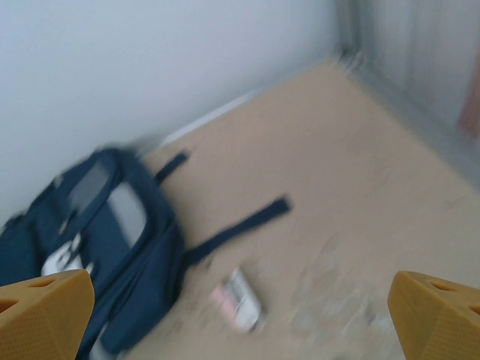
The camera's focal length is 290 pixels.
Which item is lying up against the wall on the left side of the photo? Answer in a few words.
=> a dark blue backpack
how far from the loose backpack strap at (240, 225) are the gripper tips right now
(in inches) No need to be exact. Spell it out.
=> Twelve inches
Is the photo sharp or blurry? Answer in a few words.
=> blurry
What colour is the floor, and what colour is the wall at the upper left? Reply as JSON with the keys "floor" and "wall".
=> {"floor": "tan", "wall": "white"}
